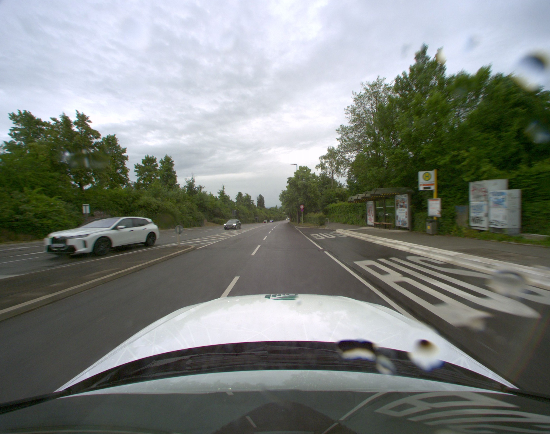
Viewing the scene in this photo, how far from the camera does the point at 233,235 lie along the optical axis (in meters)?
18.2

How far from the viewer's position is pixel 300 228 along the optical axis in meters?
28.6

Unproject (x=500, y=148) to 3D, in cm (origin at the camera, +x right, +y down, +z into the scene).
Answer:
(990, -297, 921)

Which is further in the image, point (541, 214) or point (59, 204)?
point (59, 204)

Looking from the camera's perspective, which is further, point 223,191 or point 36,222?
point 223,191

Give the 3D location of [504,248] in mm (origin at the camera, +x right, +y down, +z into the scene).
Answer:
(6774, 983, 6179)

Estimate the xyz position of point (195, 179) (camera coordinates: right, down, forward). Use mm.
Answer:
(-19342, -8321, 47541)

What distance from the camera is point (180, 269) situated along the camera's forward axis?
6.08 metres

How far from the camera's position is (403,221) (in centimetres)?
1298

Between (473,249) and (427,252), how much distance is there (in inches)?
46.1

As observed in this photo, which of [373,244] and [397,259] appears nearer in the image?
[397,259]

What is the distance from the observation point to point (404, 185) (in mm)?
14044

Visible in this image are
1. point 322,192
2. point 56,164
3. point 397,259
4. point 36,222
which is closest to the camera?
point 397,259

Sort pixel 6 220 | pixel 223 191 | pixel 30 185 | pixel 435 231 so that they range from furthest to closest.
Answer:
pixel 223 191 → pixel 30 185 → pixel 6 220 → pixel 435 231

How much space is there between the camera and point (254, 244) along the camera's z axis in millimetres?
11873

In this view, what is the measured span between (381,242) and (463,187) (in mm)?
4426

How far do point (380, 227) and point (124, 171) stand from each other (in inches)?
1804

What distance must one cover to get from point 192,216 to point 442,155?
3670 centimetres

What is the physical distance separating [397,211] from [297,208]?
25632mm

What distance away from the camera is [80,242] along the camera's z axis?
8.15 m

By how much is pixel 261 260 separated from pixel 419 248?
18.6 feet

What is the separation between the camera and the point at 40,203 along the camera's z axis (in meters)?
15.5

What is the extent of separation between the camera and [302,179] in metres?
35.3
